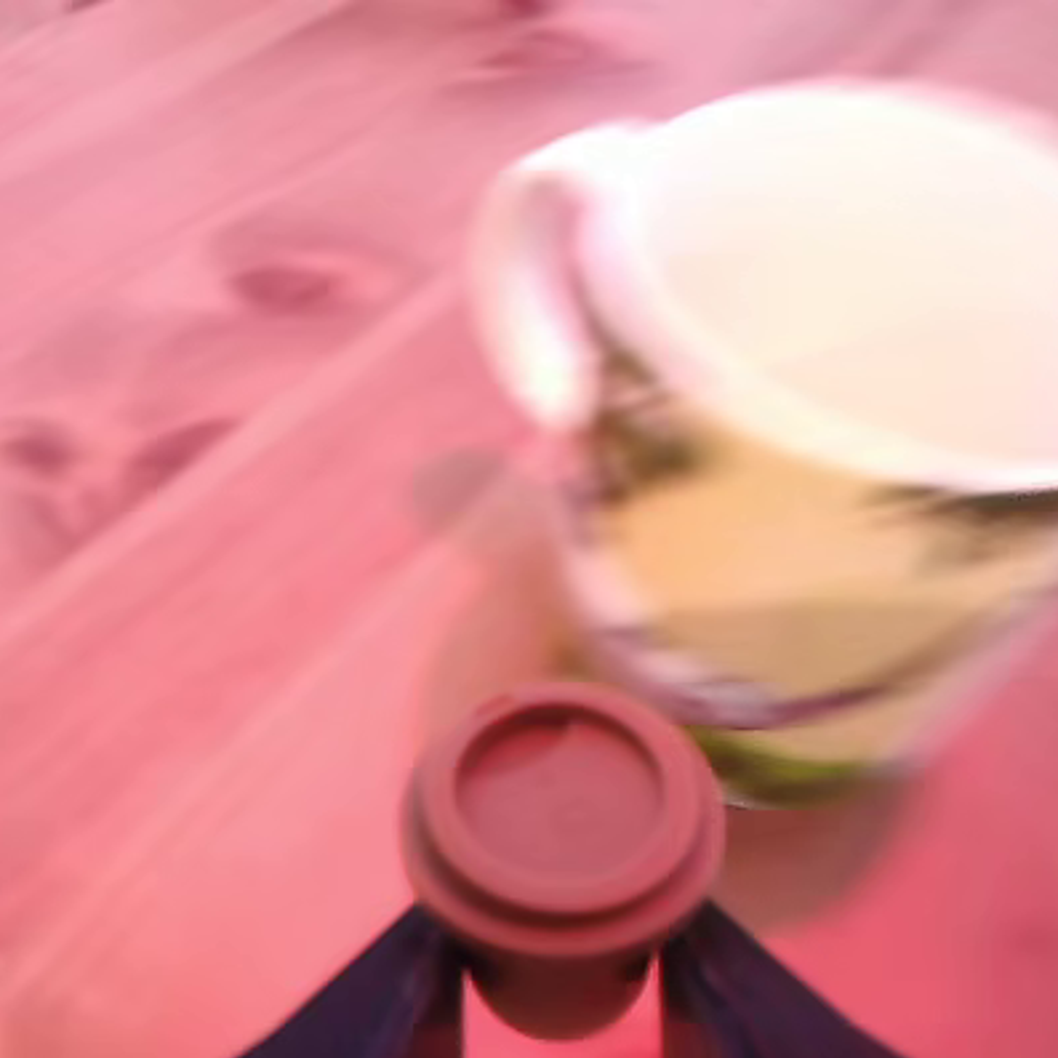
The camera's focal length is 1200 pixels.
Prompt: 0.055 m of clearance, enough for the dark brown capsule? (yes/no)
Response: yes

